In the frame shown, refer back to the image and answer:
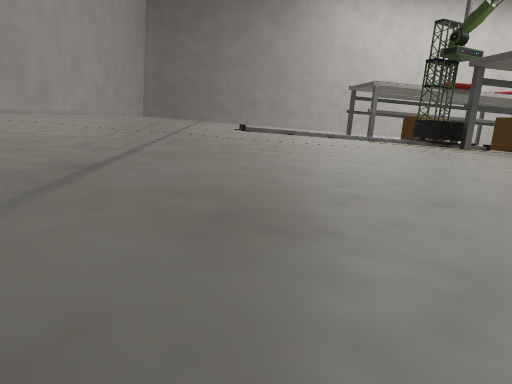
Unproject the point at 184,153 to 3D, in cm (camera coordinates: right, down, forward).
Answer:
(-19.8, -10.6, 105.1)

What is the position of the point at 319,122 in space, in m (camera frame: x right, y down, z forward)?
(1.620, -1.773, 9.692)

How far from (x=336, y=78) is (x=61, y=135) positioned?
9.043m

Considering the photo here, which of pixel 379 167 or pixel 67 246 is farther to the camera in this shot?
pixel 379 167

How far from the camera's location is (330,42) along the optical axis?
9344 mm

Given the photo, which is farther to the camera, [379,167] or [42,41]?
[42,41]

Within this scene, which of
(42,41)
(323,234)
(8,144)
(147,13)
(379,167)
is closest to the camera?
(323,234)

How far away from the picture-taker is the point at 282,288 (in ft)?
0.800

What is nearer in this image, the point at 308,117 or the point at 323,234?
the point at 323,234

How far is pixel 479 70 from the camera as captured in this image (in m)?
3.541

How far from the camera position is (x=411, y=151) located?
2.335 metres

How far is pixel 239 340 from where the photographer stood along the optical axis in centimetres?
18.2

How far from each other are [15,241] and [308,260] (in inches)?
8.80

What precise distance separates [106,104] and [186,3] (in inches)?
166.81

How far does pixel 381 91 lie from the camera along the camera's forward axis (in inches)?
256.49

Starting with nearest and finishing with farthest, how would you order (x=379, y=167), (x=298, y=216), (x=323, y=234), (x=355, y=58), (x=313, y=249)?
(x=313, y=249) < (x=323, y=234) < (x=298, y=216) < (x=379, y=167) < (x=355, y=58)

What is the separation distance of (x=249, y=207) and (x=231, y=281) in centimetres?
21.9

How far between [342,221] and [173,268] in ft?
0.761

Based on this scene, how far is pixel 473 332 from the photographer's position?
0.684 feet

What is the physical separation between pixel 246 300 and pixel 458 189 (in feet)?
2.317

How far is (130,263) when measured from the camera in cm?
26.3

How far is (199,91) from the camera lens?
9.198 metres

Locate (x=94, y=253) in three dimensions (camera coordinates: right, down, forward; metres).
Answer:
(-0.117, 0.045, 0.276)
